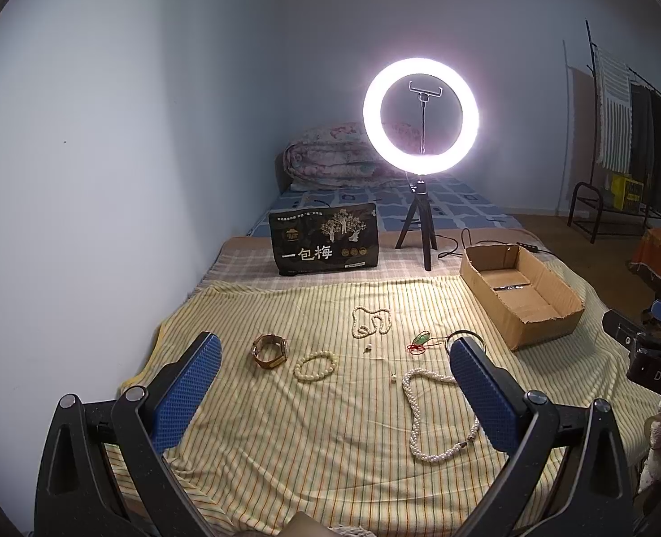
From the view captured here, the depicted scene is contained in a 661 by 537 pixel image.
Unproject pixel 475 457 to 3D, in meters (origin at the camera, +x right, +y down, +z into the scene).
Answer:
(0.172, 0.229, 0.239)

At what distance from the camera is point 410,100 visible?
149.6 cm

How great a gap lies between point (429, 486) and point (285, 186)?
145.5 centimetres

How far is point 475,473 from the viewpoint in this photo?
0.222 meters

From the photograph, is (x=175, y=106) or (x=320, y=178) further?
(x=320, y=178)

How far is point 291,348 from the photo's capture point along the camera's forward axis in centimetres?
43.6

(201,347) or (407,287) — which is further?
(407,287)

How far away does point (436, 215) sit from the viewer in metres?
0.969

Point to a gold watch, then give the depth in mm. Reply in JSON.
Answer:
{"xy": [269, 350], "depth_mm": 432}

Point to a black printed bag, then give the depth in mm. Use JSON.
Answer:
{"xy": [325, 240], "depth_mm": 614}

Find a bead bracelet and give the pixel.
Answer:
[315, 366]

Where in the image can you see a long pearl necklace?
(426, 417)

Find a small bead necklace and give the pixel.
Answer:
[370, 321]

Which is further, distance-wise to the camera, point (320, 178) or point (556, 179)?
point (556, 179)

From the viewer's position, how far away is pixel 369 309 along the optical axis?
1.682 feet

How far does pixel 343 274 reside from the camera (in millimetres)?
626

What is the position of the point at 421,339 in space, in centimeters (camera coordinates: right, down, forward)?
(14.8, 11.7, 42.6)

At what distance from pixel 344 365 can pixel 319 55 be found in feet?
5.981

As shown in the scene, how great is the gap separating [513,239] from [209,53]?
3.556ft

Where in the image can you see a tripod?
(422, 119)

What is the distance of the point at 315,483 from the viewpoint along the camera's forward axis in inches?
9.54

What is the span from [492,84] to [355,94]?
1.004 meters

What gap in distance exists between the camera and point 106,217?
13.10 inches
